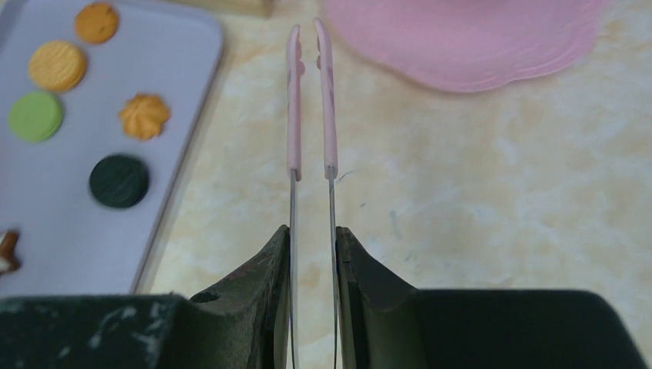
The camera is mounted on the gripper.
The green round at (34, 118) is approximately 4.7 cm in width.
